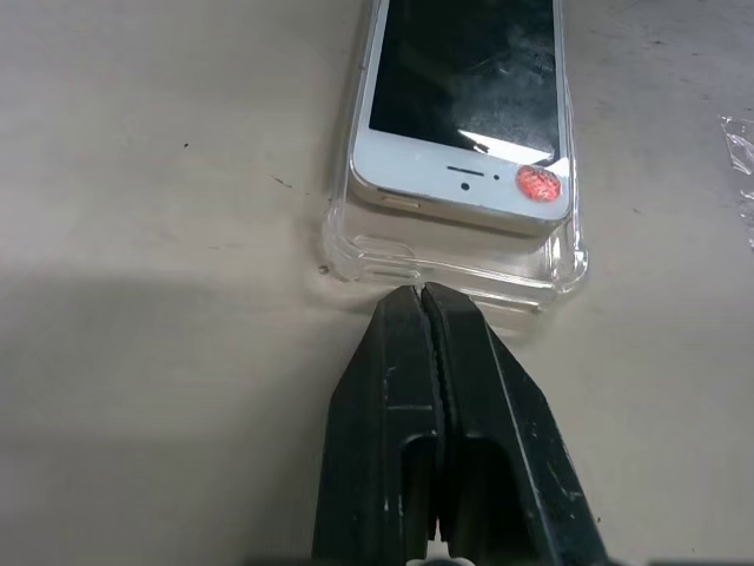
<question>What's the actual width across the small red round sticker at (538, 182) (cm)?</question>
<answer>1.2 cm</answer>
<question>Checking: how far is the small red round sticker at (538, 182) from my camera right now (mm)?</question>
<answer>114 mm</answer>
